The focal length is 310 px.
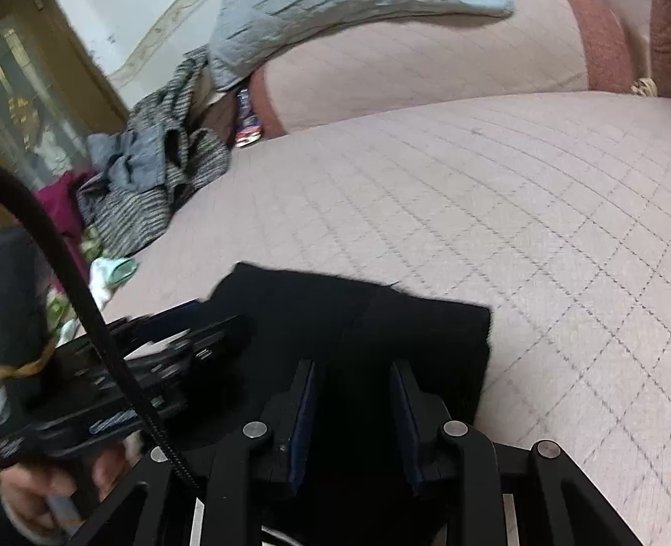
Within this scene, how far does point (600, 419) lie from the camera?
0.093 metres

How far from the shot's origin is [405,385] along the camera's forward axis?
9.5 centimetres

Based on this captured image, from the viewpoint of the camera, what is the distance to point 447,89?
0.449m

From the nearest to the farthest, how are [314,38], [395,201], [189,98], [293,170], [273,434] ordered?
[273,434] → [395,201] → [293,170] → [314,38] → [189,98]

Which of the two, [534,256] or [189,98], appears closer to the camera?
[534,256]

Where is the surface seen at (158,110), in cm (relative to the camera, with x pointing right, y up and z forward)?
(-43.5, 40.1, 59.6)

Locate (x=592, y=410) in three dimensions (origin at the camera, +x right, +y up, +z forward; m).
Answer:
(0.122, -0.063, 0.099)

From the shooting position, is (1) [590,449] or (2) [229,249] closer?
(1) [590,449]

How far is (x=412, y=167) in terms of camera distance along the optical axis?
11.76 inches

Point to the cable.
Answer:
(94, 316)

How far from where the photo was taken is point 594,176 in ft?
0.601

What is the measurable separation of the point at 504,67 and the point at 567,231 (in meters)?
0.389

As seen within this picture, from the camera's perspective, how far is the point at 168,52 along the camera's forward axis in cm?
86.4

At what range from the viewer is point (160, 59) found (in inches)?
35.27

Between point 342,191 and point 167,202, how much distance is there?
41.8cm

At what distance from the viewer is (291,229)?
31.4 centimetres

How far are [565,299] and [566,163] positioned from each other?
149 mm

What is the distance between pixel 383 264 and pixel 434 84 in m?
0.418
